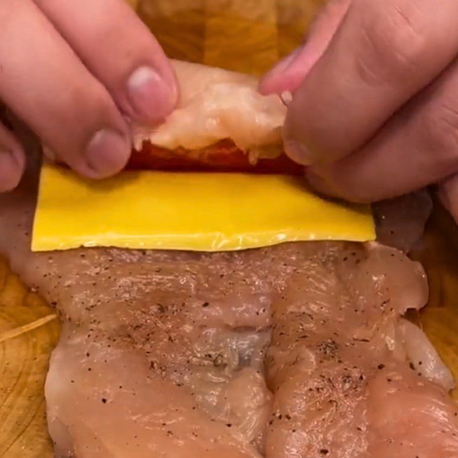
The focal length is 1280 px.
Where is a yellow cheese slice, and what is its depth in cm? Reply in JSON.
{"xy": [188, 212], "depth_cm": 33.7}
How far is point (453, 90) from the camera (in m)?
0.301
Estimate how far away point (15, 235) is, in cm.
33.8
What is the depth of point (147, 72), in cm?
32.2
